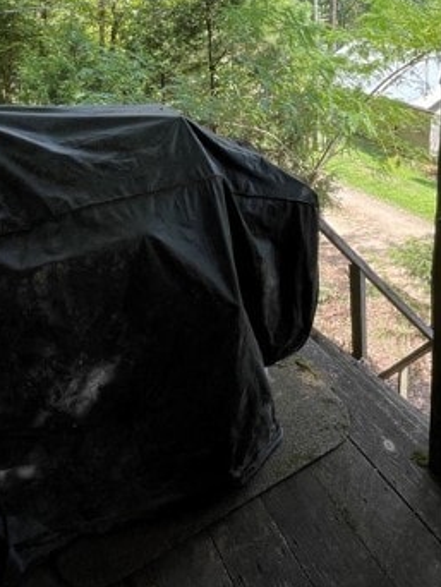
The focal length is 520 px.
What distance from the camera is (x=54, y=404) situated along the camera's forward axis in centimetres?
174

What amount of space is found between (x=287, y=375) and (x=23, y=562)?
129 cm

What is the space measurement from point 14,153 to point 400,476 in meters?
1.79

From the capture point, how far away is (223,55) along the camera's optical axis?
266 inches

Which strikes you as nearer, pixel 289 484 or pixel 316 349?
pixel 289 484

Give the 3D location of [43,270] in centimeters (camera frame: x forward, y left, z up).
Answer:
(157, 50, 9)

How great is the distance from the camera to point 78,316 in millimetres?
1660

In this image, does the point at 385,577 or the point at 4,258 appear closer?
the point at 4,258

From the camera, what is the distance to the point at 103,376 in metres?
1.77

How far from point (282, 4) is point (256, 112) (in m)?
1.52

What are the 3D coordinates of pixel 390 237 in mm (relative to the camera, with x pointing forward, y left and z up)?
(9211, -3068, 1079)

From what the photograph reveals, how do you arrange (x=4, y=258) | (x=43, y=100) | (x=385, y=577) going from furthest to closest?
(x=43, y=100), (x=385, y=577), (x=4, y=258)

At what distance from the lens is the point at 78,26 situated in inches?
281

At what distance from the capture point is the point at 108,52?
654cm

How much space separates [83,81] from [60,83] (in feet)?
1.13

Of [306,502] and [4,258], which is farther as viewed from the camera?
[306,502]

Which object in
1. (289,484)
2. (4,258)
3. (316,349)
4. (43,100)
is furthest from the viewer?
(43,100)

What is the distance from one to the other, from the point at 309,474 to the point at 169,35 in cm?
632

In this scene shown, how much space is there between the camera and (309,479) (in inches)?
85.8

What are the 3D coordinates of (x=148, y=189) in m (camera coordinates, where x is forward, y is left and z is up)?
(1.68, 0.23, 0.35)

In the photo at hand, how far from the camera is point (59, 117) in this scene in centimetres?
175

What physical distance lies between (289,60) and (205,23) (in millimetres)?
1259

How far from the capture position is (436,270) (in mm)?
1675
